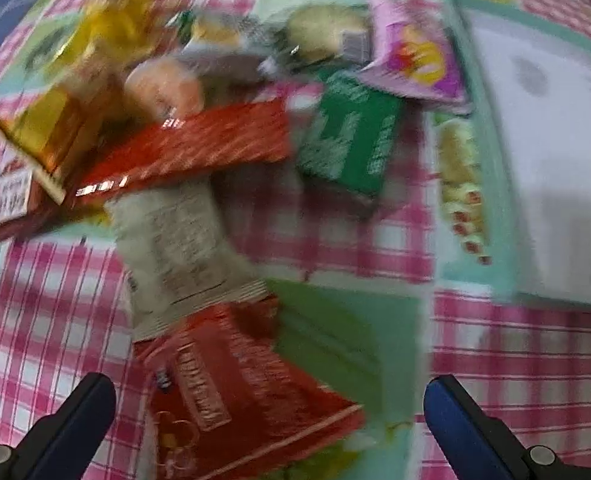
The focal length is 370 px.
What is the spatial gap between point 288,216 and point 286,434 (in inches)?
4.19

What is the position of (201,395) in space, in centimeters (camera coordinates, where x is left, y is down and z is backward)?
(2.8, 4.8, -10.5)

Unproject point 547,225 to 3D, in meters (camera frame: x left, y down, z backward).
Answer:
(-0.141, -0.011, -0.175)

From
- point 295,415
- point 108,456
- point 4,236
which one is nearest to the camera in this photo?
point 295,415

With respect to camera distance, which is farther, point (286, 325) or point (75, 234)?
point (75, 234)

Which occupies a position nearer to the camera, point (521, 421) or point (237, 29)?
point (521, 421)

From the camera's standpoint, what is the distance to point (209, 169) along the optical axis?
0.156 m

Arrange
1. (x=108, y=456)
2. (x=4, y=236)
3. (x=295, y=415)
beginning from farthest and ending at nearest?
1. (x=4, y=236)
2. (x=108, y=456)
3. (x=295, y=415)

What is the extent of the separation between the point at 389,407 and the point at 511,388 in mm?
63

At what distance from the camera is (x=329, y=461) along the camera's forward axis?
0.442 ft

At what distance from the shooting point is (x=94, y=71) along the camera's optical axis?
0.549 feet

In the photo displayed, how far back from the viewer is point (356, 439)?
0.139 metres

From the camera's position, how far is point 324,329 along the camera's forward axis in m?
0.160

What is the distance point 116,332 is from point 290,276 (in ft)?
0.287

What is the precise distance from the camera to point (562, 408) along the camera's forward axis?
0.138 m

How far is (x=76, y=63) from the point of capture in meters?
0.170

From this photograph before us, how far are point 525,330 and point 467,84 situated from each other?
0.456ft

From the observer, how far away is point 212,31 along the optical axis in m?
0.180

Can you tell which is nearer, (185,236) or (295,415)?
(295,415)

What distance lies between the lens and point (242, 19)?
206 mm

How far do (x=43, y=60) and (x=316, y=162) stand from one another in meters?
0.279

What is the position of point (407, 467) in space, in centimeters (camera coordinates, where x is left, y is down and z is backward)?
(-5.0, 9.5, -13.2)

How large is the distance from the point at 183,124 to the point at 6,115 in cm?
18.8
